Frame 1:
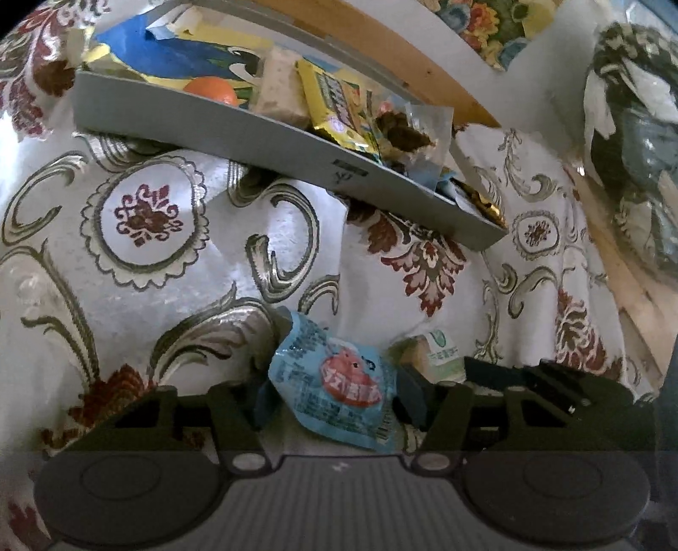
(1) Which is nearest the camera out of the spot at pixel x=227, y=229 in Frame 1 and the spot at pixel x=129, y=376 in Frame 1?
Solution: the spot at pixel x=129, y=376 in Frame 1
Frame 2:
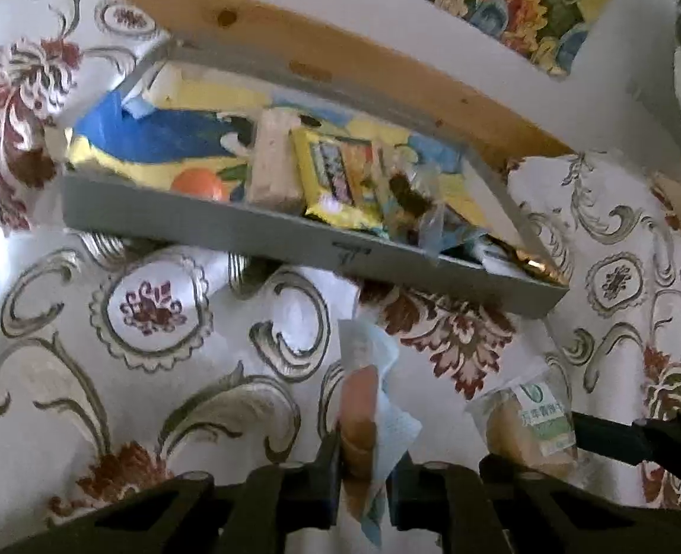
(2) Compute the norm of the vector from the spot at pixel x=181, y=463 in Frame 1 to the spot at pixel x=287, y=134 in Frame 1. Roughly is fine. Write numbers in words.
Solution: fifteen centimetres
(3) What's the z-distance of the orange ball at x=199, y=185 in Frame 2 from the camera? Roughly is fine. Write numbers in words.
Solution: twenty-three centimetres
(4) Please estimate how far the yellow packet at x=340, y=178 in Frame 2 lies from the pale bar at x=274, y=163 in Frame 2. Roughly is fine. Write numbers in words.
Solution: four centimetres
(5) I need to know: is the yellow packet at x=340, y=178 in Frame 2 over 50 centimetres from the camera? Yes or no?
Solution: no
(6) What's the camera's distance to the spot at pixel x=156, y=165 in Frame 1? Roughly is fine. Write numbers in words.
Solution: thirteen centimetres
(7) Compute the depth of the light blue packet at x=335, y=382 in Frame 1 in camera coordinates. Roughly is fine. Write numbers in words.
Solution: fifteen centimetres
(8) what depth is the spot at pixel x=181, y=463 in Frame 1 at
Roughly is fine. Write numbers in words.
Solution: five centimetres
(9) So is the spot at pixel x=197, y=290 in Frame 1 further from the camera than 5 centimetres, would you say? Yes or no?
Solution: yes
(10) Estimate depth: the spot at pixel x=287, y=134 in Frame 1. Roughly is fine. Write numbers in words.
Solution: fifteen centimetres
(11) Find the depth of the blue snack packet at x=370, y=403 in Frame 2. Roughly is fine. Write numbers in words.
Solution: twelve centimetres
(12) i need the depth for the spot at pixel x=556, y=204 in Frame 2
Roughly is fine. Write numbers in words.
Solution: forty-two centimetres
